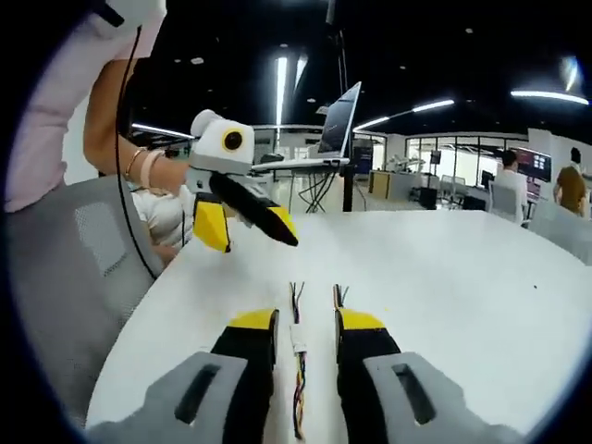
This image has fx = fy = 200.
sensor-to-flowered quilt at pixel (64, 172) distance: No flowered quilt visible.
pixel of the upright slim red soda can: Can't see any upright slim red soda can.
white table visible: Yep.
